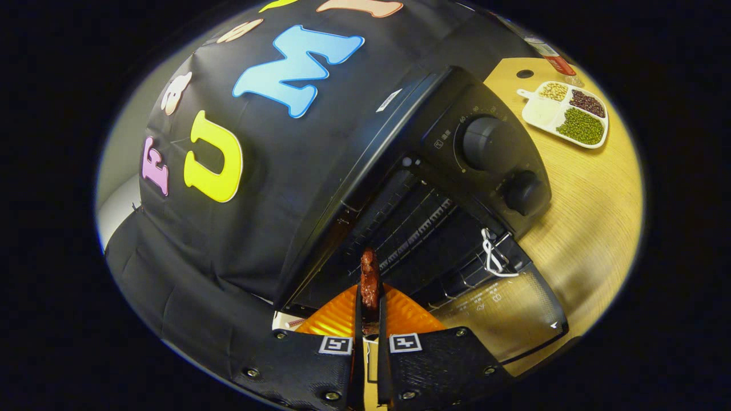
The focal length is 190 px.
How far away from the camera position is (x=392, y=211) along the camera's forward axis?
0.35 metres

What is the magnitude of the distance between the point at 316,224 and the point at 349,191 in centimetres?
4.4

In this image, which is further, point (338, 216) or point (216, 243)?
point (216, 243)

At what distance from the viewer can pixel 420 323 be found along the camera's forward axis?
0.07 meters

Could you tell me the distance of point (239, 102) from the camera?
341 mm

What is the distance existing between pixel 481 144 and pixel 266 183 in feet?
1.82

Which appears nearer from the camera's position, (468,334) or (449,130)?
(468,334)

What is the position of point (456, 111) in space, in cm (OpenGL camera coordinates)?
(4.5, 5.5, -7.2)

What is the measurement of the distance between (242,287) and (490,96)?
1.07 meters

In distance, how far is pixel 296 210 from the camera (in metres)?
0.55

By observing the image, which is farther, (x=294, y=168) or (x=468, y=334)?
(x=294, y=168)

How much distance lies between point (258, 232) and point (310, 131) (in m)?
0.44

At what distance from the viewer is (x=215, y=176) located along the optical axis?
44.1 centimetres

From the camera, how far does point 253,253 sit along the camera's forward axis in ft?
2.01

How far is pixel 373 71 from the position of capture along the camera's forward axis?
1.095 ft

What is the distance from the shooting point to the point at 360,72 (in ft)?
1.11

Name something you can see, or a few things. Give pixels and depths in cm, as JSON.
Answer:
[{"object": "food", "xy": [369, 278], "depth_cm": 11.5}]

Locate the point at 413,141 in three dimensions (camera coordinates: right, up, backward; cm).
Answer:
(2.2, 3.6, -8.0)
